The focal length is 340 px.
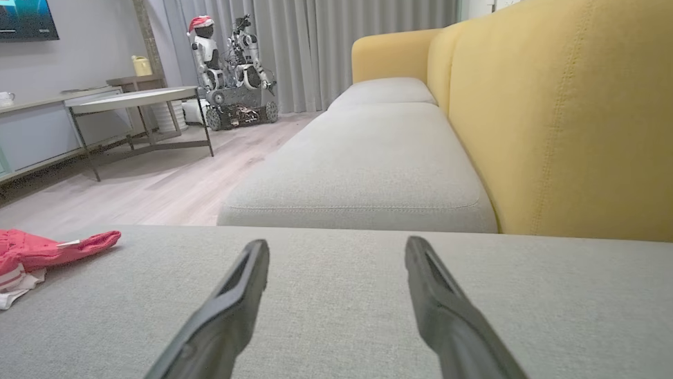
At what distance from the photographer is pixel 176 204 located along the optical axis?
1.654m

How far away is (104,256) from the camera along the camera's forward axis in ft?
1.514

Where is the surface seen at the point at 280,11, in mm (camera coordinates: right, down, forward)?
(-581, -1832, 3674)

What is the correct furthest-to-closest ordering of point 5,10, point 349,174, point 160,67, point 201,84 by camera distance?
point 201,84
point 160,67
point 5,10
point 349,174

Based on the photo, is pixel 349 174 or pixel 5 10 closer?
pixel 349 174

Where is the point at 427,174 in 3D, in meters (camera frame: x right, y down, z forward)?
(0.186, -0.029, 0.703)

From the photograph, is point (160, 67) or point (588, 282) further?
point (160, 67)

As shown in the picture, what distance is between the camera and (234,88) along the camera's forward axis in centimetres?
346.6

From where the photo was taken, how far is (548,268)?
0.349 m

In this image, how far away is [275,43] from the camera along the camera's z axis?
12.424 feet

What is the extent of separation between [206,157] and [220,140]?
53.8 cm

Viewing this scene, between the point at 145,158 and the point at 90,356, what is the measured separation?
263.2cm

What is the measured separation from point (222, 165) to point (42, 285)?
6.200 feet

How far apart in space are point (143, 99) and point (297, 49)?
2116mm

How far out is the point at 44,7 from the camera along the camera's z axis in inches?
95.39

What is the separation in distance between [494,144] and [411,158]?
174 millimetres

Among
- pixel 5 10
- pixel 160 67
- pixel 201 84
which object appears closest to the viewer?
pixel 5 10

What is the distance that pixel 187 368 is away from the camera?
62 millimetres

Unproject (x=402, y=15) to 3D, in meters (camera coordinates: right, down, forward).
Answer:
(0.650, -1.699, 3.500)

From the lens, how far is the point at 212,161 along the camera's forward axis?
2.313 meters

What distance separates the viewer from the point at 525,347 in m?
0.251

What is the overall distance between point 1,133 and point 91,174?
1.763 ft

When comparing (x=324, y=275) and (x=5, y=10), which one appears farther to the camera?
(x=5, y=10)
